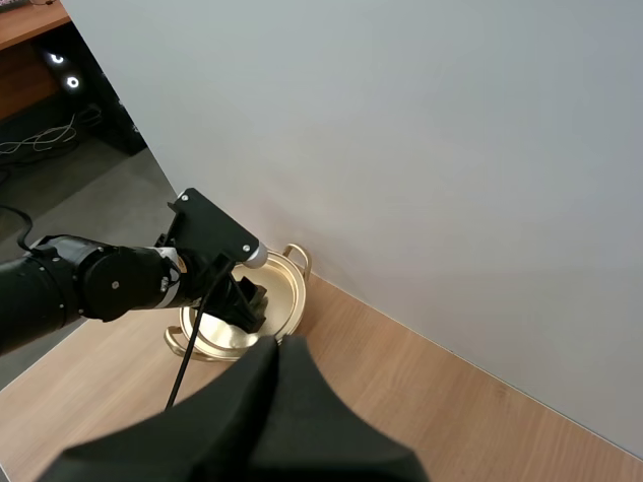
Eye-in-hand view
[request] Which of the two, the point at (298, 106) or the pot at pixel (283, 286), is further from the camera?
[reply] My answer is the pot at pixel (283, 286).
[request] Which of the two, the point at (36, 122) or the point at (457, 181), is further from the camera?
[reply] My answer is the point at (36, 122).
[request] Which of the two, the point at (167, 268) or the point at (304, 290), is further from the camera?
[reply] My answer is the point at (304, 290).
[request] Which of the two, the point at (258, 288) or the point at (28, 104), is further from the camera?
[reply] My answer is the point at (28, 104).
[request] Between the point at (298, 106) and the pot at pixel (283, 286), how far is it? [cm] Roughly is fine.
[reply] 25cm or so.
